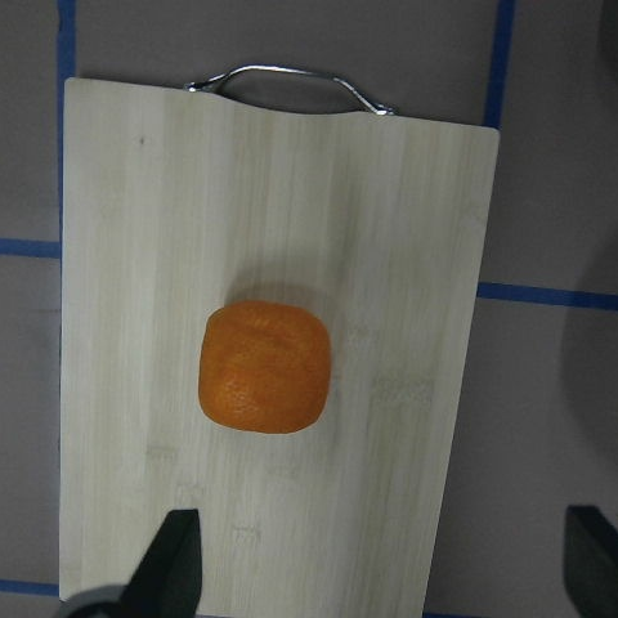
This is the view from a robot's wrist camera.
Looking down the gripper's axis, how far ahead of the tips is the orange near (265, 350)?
That'd be 6in.
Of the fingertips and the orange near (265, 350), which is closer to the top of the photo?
The orange near (265, 350) is closer to the top edge than the fingertips.
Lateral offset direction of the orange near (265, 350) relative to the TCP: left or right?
It's left for the orange near (265, 350).
